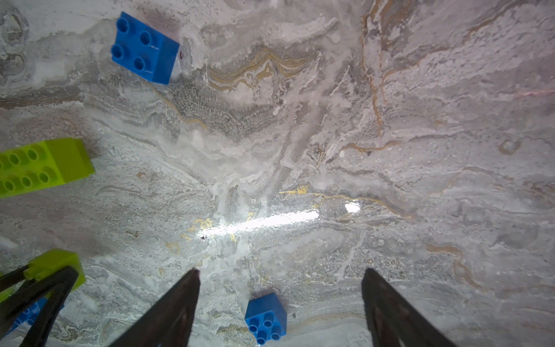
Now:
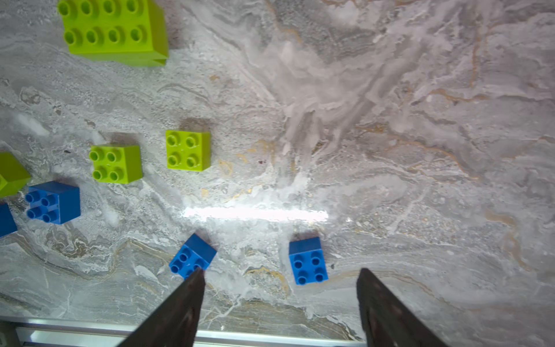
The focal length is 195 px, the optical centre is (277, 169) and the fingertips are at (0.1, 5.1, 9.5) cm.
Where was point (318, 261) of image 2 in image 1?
[270, 323]
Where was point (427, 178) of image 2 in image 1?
[361, 225]
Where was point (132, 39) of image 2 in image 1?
[42, 181]
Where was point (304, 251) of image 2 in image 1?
[258, 313]
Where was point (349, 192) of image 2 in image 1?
[290, 249]
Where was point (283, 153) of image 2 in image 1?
[220, 227]
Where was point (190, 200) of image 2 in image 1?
[151, 279]
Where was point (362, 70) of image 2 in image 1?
[270, 141]
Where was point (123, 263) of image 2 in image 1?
[111, 339]
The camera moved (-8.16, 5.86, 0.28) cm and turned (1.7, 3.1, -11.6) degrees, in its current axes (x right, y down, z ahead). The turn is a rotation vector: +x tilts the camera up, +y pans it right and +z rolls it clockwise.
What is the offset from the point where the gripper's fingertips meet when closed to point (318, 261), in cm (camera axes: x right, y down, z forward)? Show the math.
In image 1: (270, 323)
Lens distortion: small
With the camera's turn undone = (270, 323) rotated by (-1.7, -3.1, 11.6) degrees = (227, 328)
Disparity in x = 227 − 318 = -91 px
Pixels from centre = 227 − 277 = -50 px
Depth = (focal length × move right − pixels from centre × move ahead) / disparity = (195 × (-8.16) − (-50) × 0.28) / (-91) = (-1591.2 − (-14)) / (-91) = -1577.2 / (-91) = 17.3 cm
Right of the camera ≈ 3.7 cm
Down from the camera ≈ 7.6 cm
From the fingertips = (right, down, depth) − fingertips = (3.7, 7.6, 17.3) − (0.1, 5.1, 9.5) = (3.6, 2.5, 7.8) cm
If I closed now, would that point be between the fingertips? no
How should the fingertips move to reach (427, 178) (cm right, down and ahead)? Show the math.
In image 1: (361, 225)
Lens distortion: small
With the camera's turn undone = (361, 225) rotated by (-1.7, -3.1, 11.6) degrees = (336, 245)
Disparity in x = 336 − 427 = -91 px
Pixels from centre = 336 − 277 = 59 px
Depth = (focal length × move right − pixels from centre × move ahead) / disparity = (195 × (-8.16) − 59 × 0.28) / (-91) = (-1591.2 − 16.52) / (-91) = -1607.72 / (-91) = 17.7 cm
Right of the camera = (x − centre x) × depth / focal length = (427 − 277) × 17.7 / 195 = 13.6 cm
Down from the camera = (y − centre y) × depth / focal length = (178 − 169) × 17.7 / 195 = 0.8 cm
From the fingertips = (right, down, depth) − fingertips = (13.6, 0.8, 17.7) − (0.1, 5.1, 9.5) = (13.5, -4.3, 8.2) cm
If I closed now, would that point be between the fingertips? no
